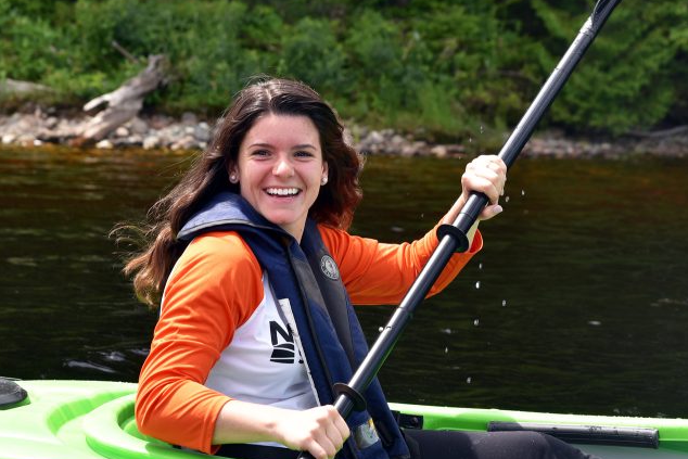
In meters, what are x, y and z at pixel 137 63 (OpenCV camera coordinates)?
(-2.65, -2.13, 15.41)

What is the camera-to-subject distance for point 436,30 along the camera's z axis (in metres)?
17.9

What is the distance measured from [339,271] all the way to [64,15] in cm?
1490

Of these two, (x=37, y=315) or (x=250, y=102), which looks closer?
(x=250, y=102)

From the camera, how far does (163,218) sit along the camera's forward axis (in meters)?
2.92

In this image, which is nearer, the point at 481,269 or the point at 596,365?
the point at 596,365

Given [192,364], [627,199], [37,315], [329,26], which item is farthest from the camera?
[329,26]

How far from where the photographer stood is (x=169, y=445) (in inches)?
112

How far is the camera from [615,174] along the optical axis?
1386 cm

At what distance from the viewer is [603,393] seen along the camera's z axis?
504 cm

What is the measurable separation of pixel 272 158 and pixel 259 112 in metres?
0.11

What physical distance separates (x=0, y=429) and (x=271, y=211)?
3.23 ft

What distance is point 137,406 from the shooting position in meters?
2.64

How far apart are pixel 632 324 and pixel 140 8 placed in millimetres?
11066

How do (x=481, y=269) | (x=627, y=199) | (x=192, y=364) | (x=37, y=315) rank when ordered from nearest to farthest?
(x=192, y=364) → (x=37, y=315) → (x=481, y=269) → (x=627, y=199)

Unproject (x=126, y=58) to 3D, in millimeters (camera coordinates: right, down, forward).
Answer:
(-2874, -2269, 15865)

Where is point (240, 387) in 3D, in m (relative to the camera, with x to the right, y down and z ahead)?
(-0.23, 0.35, 2.67)

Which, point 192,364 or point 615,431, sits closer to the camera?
point 192,364

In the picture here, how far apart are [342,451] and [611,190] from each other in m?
9.85

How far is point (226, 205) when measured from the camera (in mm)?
2701

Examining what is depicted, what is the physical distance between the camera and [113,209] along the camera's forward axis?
8942mm

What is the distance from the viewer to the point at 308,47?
52.3 ft

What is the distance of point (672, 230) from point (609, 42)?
324 inches
